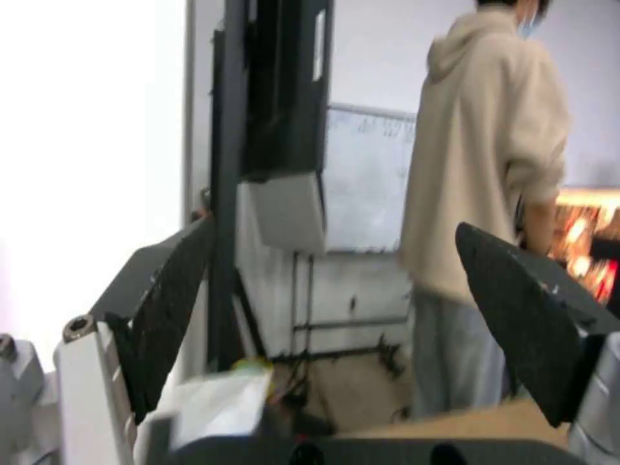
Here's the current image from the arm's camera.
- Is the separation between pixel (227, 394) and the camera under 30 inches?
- Yes
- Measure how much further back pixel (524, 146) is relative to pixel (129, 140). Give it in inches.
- Approx. 15.9 inches
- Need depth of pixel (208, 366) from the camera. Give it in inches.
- Approx. 28.2 inches
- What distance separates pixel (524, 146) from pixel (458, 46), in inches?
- Approx. 13.4 inches
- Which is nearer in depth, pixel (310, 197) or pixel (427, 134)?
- Pixel (427, 134)
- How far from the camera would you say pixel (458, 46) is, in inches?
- Approx. 40.9 inches
